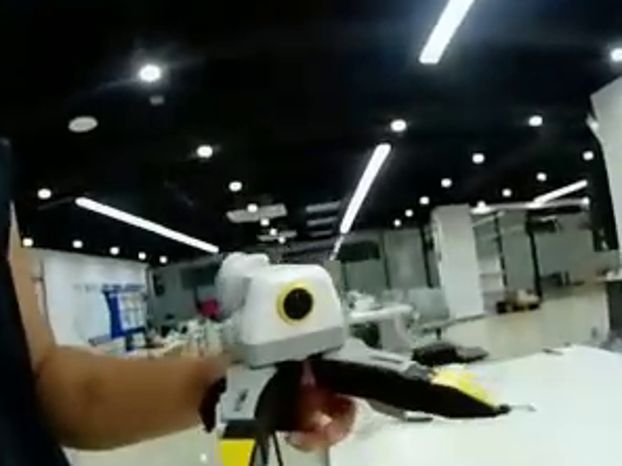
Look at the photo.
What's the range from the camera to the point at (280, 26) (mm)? 2716 millimetres
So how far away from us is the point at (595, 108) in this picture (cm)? 310.7 centimetres
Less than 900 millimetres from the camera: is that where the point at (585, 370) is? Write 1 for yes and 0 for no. 0
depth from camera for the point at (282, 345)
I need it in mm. 301 millimetres
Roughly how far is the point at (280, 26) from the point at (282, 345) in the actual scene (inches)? 111.0 inches
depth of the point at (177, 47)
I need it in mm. 2807 millimetres
